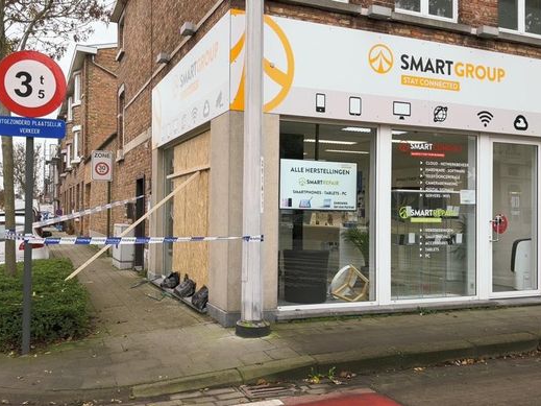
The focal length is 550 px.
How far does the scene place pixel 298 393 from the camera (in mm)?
4940

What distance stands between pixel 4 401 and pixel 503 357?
522 cm

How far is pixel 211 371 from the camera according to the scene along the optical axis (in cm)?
520

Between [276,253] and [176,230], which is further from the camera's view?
[176,230]

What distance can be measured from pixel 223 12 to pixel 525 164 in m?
5.51

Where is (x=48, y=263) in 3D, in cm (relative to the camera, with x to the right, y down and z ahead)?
(-386, 105, 939)

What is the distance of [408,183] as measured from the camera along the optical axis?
8.18m

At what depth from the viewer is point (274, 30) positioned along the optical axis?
708 cm

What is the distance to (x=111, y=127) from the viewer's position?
25892 mm

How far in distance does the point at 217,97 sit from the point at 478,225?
14.7ft

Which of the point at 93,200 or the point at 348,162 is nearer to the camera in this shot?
the point at 348,162

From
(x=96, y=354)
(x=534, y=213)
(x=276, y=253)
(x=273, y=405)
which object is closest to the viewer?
(x=273, y=405)

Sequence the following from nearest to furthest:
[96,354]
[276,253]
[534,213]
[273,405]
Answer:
[273,405] < [96,354] < [276,253] < [534,213]

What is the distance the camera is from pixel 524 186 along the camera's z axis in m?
9.17

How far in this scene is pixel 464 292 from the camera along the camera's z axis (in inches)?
339

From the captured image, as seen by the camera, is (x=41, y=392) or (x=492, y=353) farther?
(x=492, y=353)

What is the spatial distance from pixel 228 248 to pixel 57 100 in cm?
269

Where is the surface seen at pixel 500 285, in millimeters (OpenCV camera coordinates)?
(3700, 1324, 8871)

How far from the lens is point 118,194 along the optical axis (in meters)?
16.8

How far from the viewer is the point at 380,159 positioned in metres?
7.91

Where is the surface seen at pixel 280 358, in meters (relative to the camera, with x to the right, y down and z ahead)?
(0.10, 1.57, 5.51)

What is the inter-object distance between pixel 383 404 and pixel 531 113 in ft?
20.0

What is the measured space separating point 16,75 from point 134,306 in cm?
408
